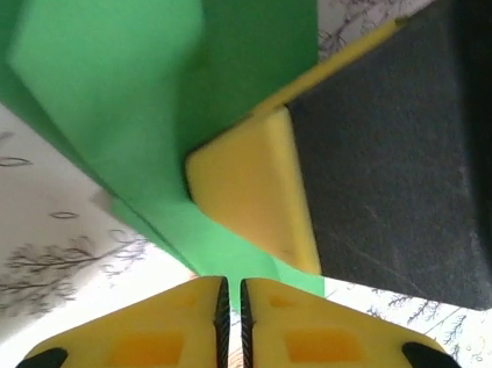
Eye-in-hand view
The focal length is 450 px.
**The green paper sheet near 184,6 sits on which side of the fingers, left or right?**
left

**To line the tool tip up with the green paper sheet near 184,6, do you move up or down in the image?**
up

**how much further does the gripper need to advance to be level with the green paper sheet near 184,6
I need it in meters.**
roughly 0.04 m

